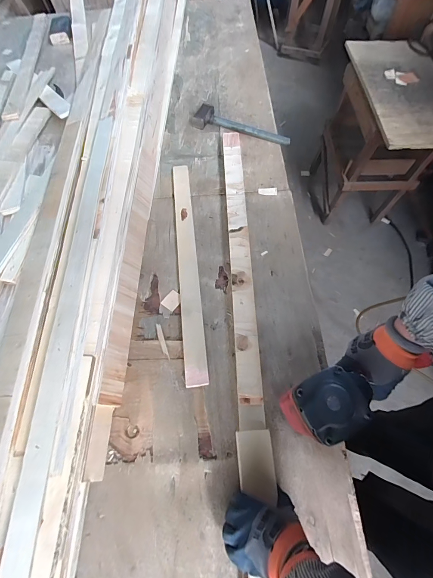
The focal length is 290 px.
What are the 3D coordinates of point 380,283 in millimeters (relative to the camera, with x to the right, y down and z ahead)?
(779, -26, 1392)

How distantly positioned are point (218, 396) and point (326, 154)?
4.436ft

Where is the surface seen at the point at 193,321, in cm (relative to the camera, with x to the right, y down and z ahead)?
(-5.1, 7.2, 64.6)

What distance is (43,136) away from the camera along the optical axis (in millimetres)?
941

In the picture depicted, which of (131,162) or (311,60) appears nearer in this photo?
(131,162)

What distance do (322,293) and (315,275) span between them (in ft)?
0.315

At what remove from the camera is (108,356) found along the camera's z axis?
55.5cm

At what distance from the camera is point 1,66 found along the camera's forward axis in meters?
1.140

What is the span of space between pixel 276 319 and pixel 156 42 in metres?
1.119

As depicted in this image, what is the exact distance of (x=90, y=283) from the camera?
56.1 centimetres

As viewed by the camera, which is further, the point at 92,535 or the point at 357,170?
the point at 357,170

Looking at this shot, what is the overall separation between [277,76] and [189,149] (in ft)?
5.892

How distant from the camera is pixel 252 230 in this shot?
0.760 meters

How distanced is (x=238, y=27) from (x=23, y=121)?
93.0 centimetres

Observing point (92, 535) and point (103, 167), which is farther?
point (103, 167)

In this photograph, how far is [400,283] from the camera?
54.54 inches

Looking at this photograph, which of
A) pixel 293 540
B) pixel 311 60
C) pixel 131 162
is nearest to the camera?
pixel 293 540

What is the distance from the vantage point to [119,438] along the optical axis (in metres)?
0.560

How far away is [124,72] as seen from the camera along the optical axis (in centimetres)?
91.1

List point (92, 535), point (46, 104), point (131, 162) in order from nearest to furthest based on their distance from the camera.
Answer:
1. point (92, 535)
2. point (131, 162)
3. point (46, 104)

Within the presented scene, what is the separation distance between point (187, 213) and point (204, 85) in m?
0.590

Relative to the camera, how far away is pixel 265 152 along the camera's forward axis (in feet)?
2.903

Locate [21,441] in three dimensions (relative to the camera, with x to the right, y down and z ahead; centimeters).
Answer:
(-31.4, 24.5, 47.0)
